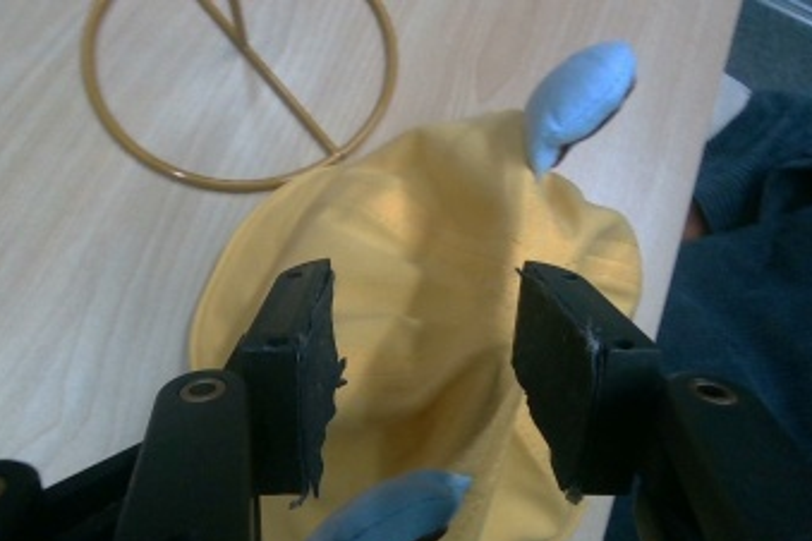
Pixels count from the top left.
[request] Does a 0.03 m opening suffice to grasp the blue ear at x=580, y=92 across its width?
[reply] Yes.
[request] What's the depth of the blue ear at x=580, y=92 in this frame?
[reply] About 12.0 cm from the camera.
